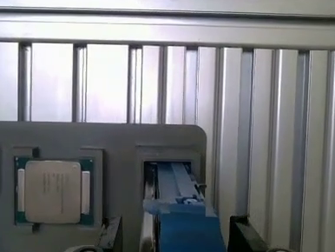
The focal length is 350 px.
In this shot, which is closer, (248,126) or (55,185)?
(55,185)

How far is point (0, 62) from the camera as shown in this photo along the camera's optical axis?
0.777 feet

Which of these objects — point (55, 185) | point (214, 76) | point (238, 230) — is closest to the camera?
point (238, 230)

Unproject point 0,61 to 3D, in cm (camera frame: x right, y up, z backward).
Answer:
(-11.9, 4.6, -23.7)

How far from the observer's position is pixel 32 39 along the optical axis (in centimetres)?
23.8

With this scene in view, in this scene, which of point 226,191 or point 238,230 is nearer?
point 238,230

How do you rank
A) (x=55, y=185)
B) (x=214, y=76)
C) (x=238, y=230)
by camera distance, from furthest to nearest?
(x=214, y=76) > (x=55, y=185) > (x=238, y=230)

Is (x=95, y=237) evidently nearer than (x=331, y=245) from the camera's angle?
Yes

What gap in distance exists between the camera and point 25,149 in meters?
0.227

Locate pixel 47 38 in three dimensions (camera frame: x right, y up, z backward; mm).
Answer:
(-85, 62, -238)

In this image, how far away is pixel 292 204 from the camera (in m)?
0.255

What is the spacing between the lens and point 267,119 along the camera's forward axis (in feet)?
0.825

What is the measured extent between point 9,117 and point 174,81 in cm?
11.9

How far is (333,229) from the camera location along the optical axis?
0.257 metres

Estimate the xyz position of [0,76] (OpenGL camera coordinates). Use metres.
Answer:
(-0.119, 0.035, -0.237)

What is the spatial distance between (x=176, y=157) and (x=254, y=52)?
9.6cm

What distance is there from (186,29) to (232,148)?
0.090 m

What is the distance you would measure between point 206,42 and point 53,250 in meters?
0.181

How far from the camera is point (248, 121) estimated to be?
0.251 m

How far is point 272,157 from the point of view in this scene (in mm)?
253

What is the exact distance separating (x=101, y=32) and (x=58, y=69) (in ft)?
0.133

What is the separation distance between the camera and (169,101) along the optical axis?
24.6 cm

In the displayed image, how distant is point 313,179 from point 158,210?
0.165 metres
